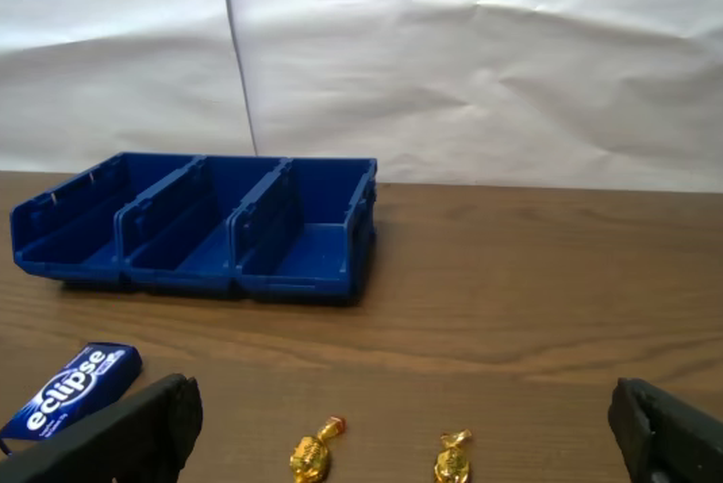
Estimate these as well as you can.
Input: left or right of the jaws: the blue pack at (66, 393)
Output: Left, that's it.
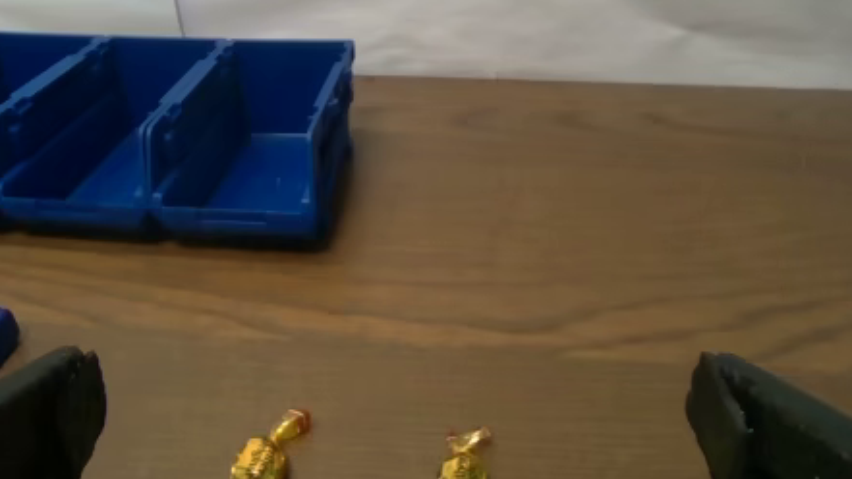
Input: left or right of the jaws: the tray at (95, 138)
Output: Left, that's it.
